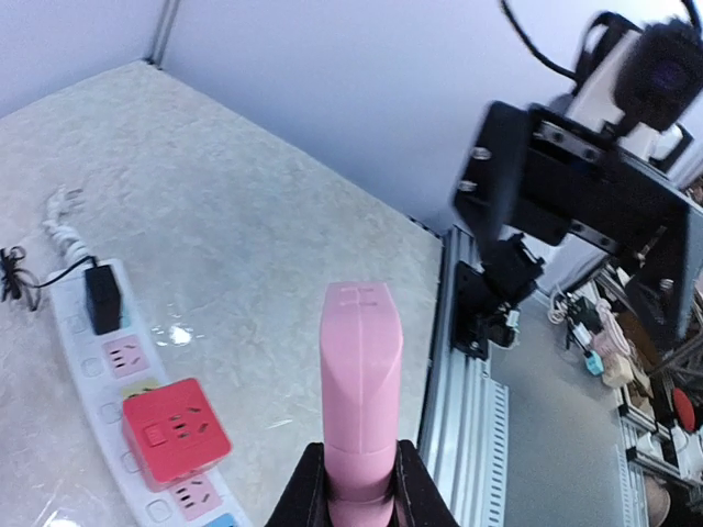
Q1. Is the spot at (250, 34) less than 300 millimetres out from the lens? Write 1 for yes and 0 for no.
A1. 0

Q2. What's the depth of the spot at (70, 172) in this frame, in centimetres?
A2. 38.9 centimetres

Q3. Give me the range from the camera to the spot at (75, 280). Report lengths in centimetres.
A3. 29.1 centimetres

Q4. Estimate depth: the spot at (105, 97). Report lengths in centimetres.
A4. 50.6 centimetres

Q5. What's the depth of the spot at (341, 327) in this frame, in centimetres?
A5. 7.5 centimetres

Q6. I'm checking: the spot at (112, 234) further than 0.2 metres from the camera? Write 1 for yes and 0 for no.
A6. 1

